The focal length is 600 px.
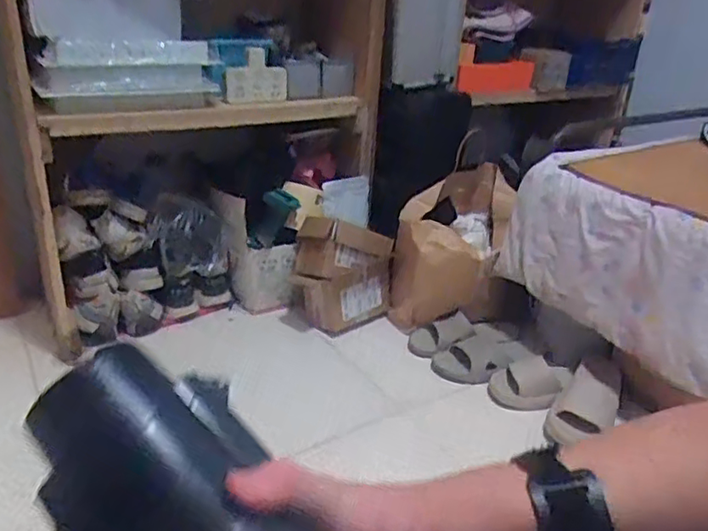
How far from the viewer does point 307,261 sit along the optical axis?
4.770 feet

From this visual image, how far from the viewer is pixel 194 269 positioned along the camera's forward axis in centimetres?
145.6

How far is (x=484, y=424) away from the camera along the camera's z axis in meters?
1.238

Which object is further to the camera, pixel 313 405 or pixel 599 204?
pixel 313 405

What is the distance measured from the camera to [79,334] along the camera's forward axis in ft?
4.433

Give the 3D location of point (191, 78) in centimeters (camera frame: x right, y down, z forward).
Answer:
(-33.8, -38.9, 125.4)

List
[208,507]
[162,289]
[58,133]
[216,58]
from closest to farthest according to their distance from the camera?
[208,507], [58,133], [216,58], [162,289]

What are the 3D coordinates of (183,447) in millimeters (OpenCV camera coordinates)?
(-82, 87, 290)

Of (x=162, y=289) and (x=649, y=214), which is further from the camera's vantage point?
(x=162, y=289)

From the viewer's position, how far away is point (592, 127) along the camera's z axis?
59.87 inches

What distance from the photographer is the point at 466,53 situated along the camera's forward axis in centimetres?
168.5

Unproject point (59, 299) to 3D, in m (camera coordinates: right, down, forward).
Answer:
(-0.636, 0.073, 1.304)

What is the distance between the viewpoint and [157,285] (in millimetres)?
1415

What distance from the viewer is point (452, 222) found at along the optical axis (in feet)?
4.994

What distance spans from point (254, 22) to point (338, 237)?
630 mm

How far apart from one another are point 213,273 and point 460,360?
0.636 m

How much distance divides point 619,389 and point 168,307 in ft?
3.317

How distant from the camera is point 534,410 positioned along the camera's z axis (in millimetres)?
1235

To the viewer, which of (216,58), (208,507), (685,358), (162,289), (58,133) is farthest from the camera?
(162,289)

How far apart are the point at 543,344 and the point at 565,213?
34.3cm

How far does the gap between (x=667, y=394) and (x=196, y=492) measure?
46.36 inches

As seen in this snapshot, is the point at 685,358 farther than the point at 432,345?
No

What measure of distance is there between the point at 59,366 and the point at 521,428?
101.5 cm
